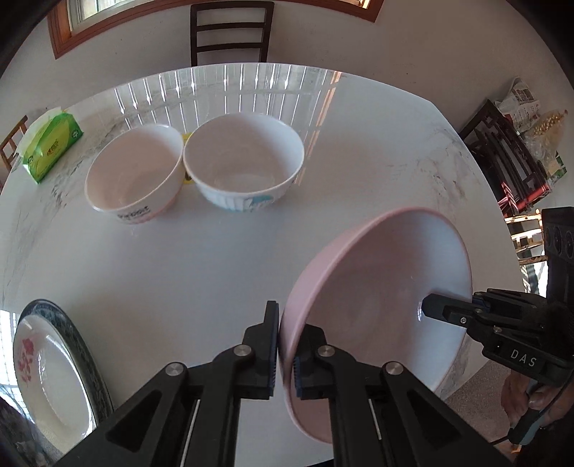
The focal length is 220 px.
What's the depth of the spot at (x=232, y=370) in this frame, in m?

0.064 m

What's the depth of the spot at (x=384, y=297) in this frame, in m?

0.152 m

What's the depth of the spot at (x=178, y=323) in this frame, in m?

0.177 m

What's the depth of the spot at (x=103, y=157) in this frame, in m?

0.161 m

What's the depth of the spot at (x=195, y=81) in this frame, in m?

0.316 m

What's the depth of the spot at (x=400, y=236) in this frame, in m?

0.127 m

